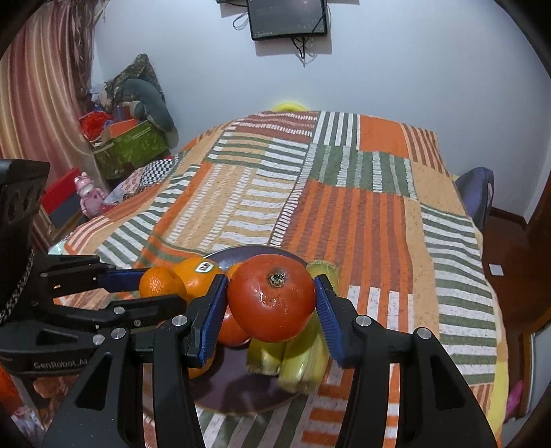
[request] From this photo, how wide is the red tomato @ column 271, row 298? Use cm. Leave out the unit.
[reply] 4.5
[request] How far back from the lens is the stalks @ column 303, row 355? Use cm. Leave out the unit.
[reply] 12.8
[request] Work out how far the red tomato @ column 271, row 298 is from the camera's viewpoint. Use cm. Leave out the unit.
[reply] 9.5
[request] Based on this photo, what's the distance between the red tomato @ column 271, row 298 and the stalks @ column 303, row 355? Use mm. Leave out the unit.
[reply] 69
